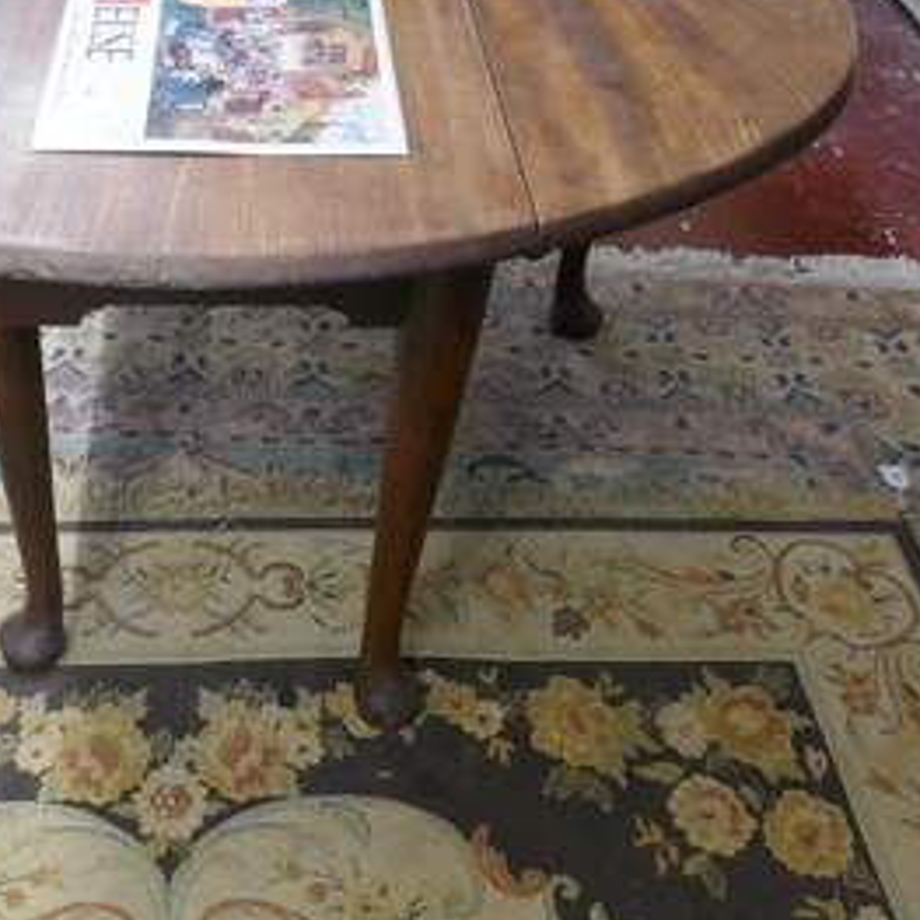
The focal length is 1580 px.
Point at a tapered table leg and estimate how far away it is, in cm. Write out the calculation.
Pixel: (414, 473)
Endpoints: (372, 722), (449, 271)
Span in the image = √((449 - 372)² + (722 - 271)²) = 458 px
True span ≈ 51.6 cm
Distance from the camera = focal length × true span / span in the image = 1580 × 51.6 / 458 = 178.0 cm
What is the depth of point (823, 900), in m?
1.92
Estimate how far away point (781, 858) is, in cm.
195.8
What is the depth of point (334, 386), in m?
2.59
